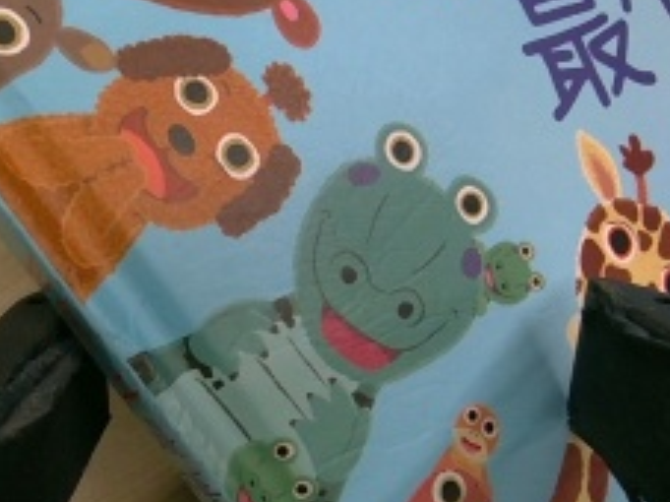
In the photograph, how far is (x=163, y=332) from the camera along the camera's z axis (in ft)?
0.23

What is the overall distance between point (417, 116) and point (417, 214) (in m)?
0.01

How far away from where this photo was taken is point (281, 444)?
2.95 inches

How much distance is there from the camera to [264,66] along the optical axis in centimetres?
8.3

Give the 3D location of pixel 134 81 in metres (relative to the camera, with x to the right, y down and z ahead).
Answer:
(-0.024, -0.020, 0.075)

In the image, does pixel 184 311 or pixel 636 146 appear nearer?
pixel 184 311

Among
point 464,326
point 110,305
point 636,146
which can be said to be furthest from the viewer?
point 636,146

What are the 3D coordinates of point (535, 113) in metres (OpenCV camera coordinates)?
(0.031, -0.021, 0.103)

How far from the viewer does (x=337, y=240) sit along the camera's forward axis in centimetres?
8.3

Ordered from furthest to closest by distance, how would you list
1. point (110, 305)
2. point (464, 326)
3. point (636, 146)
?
point (636, 146), point (464, 326), point (110, 305)

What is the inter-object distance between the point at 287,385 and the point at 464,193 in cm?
3.9

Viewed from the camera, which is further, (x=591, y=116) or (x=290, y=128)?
(x=591, y=116)

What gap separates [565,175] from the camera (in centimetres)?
10.4

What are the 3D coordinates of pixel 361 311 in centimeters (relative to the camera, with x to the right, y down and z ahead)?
(0.3, 0.8, 8.3)

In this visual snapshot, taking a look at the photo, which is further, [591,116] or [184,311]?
[591,116]

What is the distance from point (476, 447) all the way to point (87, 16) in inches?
2.90

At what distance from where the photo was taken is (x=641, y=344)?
7.9 centimetres

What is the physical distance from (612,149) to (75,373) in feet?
0.30

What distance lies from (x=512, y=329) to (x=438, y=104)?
3.4 centimetres

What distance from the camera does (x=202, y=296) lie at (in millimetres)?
74

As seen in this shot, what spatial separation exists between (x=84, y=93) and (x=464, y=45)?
5.6 cm

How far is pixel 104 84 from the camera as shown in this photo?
0.240ft

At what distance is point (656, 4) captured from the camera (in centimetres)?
12.4
